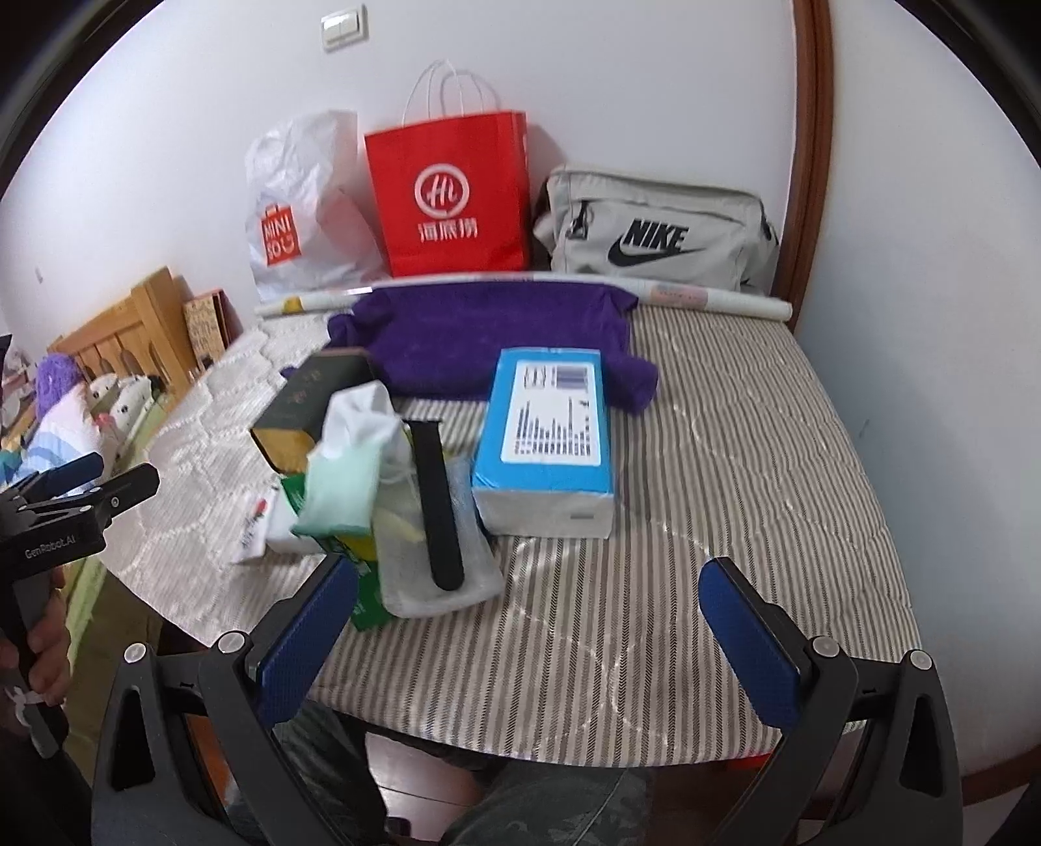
(1) What's the range from the camera to the striped mattress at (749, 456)?
Solution: 0.332 m.
(2) What's the distance from my viewpoint to the blue cardboard box?
Solution: 0.282 m.
(3) How far back from the lens is the mint-green soft tissue pack?
Solution: 0.242 m.
(4) Hey, how wide's the blue cardboard box?
Solution: 0.090 m.
